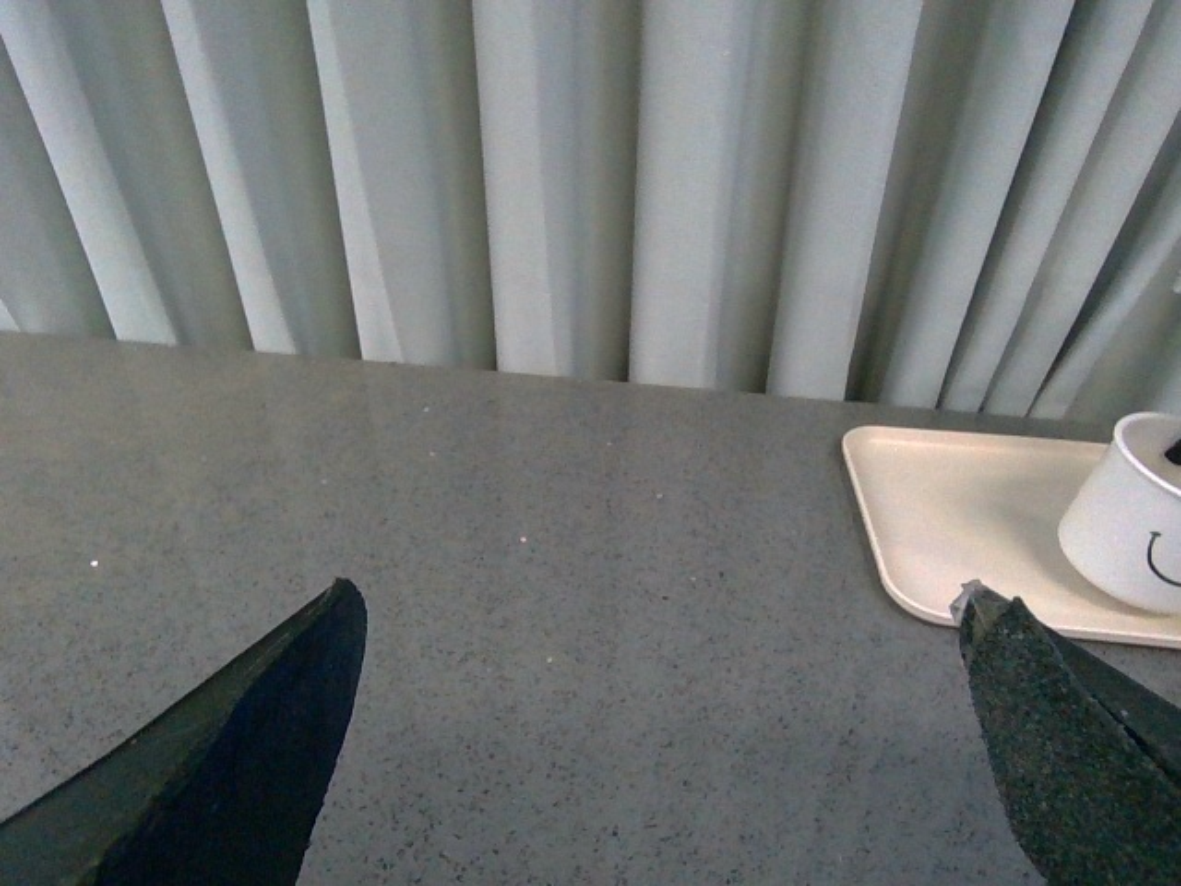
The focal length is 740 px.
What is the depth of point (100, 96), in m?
0.614
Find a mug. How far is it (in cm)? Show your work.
Pixel: (1121, 525)
Edge pixels: (1119, 421), (1119, 598)
Size in the image = 598 − 421 = 177 px
Physical size ≈ 10.3 cm
Depth = focal length × physical size / size in the image = 740 × 10.3 / 177 = 43.1 cm
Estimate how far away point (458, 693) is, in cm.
38.1
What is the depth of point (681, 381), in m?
0.684
